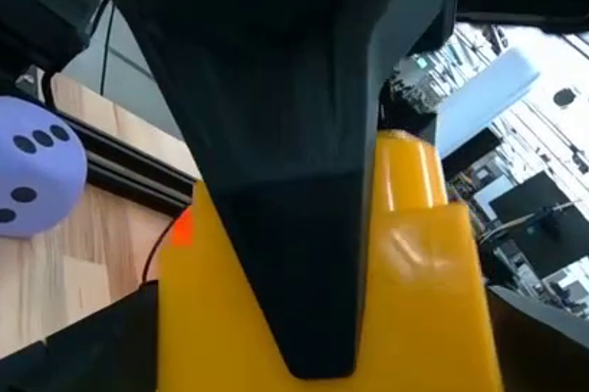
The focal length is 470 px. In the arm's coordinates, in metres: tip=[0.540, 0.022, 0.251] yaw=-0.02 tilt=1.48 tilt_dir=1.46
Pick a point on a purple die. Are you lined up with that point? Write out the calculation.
Purple die: at (12, 171)
Spot straight below the gripper: below the image
Gap right in the image ~ -0.103 m
Gap up in the image ~ 0.215 m
Image right, in the arm's axes = (cos(yaw), sin(yaw)) = (cos(-0.02), sin(-0.02)) = (1.000, -0.020)
Image up, in the arm's axes = (-sin(yaw), cos(yaw)) = (0.020, 1.000)
Move = gap right * image right + gap up * image up = -0.103 * (1.000, -0.020) + 0.215 * (0.020, 1.000) = (-0.099, 0.217) m
Goal = tip + move = (0.540, 0.022) + (-0.099, 0.217) = (0.441, 0.239) m
Length of the move = sqrt((-0.099)**2 + 0.217**2) = 0.239 m
Lined up (within 0.02 m)? 0.239 >= 0.02, so no
